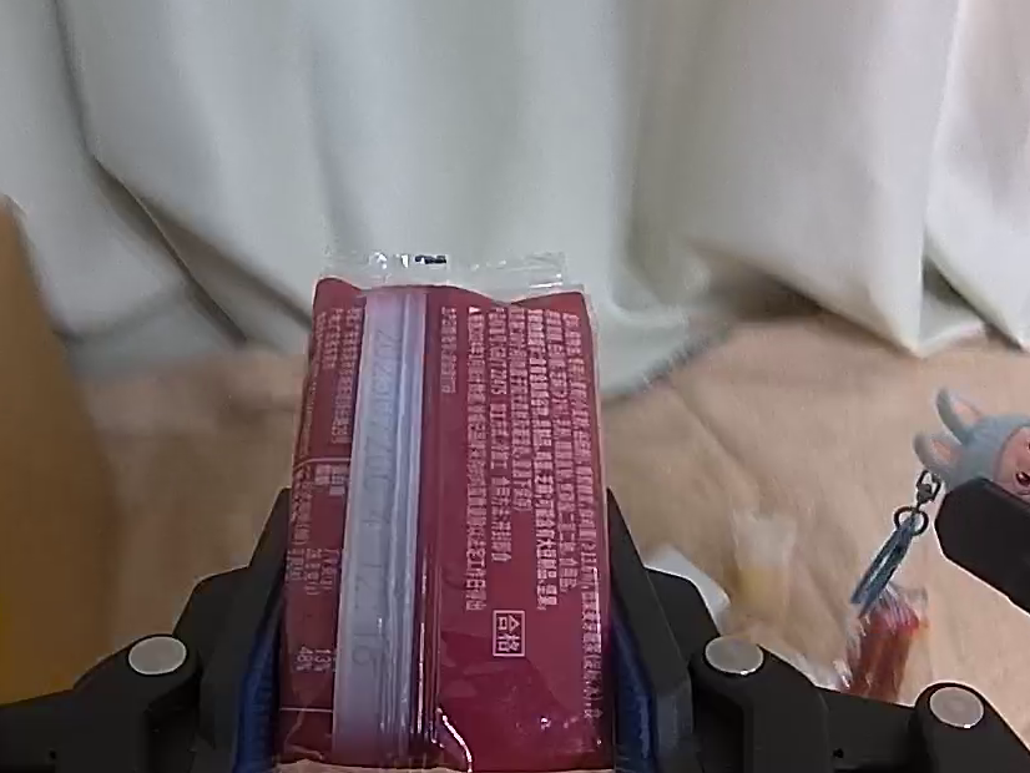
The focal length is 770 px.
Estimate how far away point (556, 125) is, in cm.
35.9
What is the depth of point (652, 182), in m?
0.389
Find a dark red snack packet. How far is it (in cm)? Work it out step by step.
Location: (448, 570)
Edge pixels: (290, 521), (604, 533)
Span in the image = √((604 − 290)² + (533 − 521)²) = 314 px
Physical span ≈ 3.9 cm
Distance from the camera = focal length × physical span / span in the image = 770 × 3.9 / 314 = 9.6 cm
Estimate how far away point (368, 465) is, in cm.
9.5
